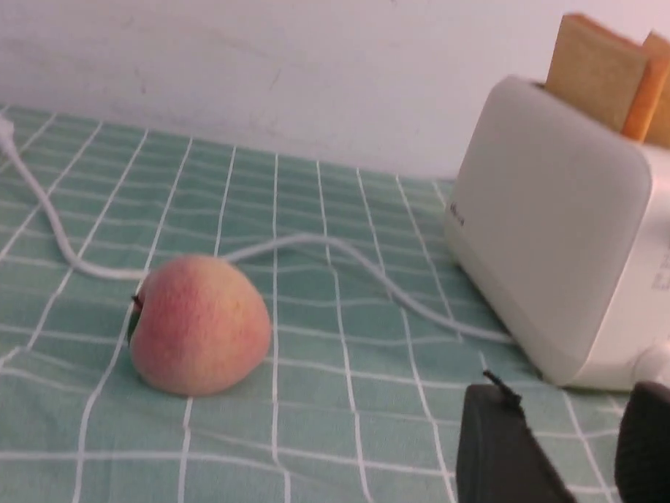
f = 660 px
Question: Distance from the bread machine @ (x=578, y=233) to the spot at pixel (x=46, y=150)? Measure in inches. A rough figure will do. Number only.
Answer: 19

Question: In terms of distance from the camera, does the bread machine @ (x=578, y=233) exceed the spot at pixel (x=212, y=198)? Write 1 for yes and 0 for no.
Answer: 0

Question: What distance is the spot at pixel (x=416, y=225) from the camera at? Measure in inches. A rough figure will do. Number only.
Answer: 26

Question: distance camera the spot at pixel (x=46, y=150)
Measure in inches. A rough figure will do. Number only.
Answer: 24

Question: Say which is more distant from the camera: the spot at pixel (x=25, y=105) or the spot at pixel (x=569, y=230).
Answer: spot at pixel (x=25, y=105)

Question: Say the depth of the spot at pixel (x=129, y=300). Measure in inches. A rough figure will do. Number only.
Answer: 17

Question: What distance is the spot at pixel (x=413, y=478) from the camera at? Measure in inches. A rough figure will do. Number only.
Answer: 14

